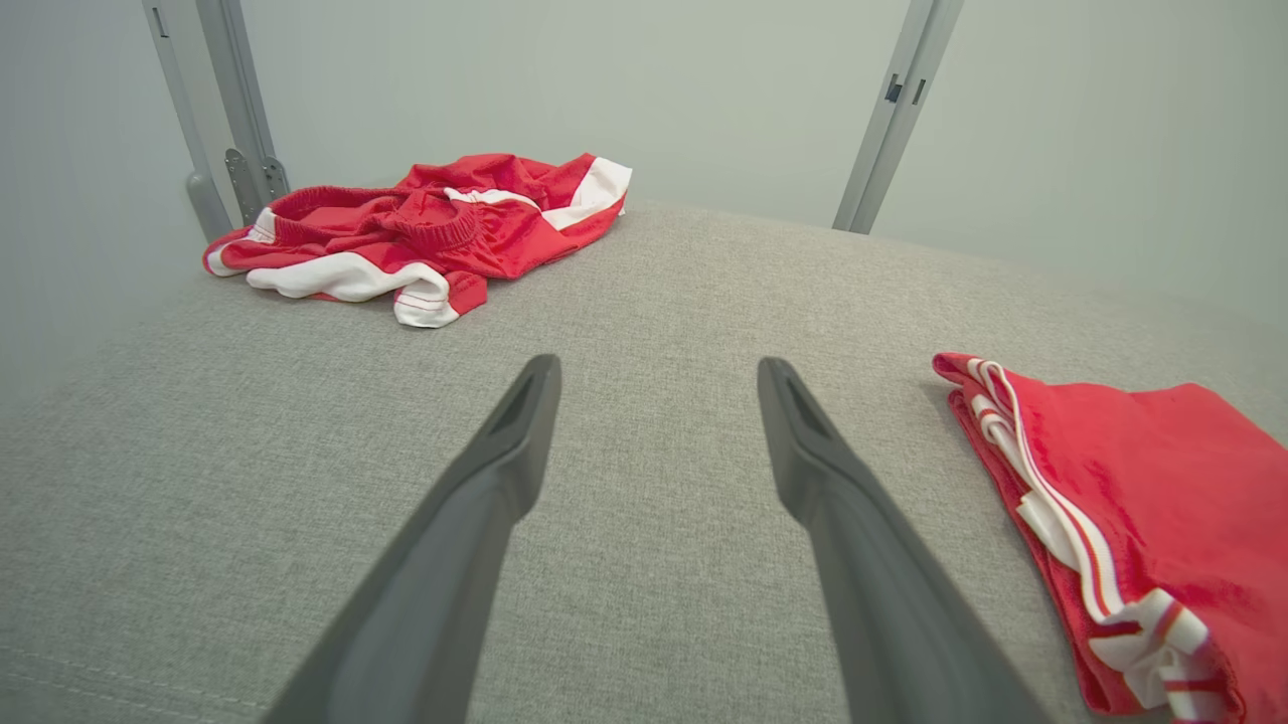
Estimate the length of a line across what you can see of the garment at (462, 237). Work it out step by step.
Physical span ~ 26.6 cm
Edge pixels: (249, 283), (622, 204)
Span in the image = sqrt((622 - 249)**2 + (283 - 204)**2) = 381 px
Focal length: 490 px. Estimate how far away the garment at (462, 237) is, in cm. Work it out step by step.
Depth = focal length * physical span / span in the image = 490 * 26.6 / 381 = 34.2 cm
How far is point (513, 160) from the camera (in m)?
0.388
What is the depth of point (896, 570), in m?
0.061
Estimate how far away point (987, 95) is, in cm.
70.8
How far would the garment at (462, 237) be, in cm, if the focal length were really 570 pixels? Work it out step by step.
Depth = focal length * physical span / span in the image = 570 * 26.6 / 381 = 39.8 cm
